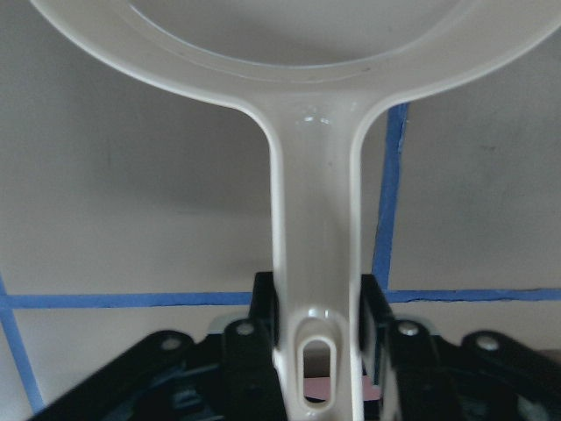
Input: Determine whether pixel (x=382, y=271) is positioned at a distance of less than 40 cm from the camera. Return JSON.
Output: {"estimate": true}
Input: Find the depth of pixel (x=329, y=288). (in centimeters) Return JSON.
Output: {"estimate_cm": 14.7}
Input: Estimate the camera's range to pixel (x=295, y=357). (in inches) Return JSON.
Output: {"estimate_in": 5.8}
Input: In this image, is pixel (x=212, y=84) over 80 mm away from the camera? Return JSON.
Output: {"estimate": true}
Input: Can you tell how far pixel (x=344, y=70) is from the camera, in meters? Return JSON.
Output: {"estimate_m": 0.169}
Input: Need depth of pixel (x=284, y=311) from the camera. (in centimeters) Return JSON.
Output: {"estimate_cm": 14.5}
